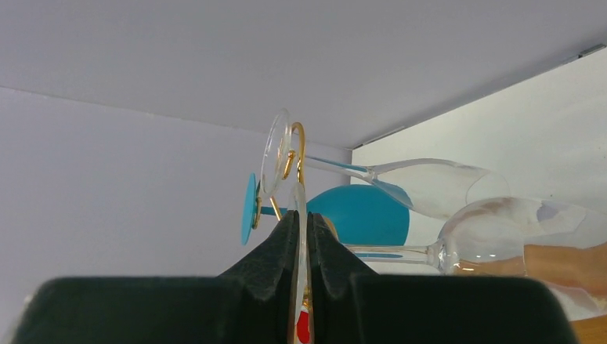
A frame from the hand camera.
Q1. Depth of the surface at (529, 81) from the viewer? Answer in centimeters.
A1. It's 44.6 cm away.

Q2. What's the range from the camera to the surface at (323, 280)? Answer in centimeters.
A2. Somewhere near 7.4 cm.

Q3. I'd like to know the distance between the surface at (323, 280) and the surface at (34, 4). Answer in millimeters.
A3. It comes to 509 mm.

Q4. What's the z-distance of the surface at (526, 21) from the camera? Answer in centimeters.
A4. About 36.6 cm.

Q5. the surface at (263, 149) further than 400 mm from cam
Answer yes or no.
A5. Yes

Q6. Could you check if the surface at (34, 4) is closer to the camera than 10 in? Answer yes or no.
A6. No

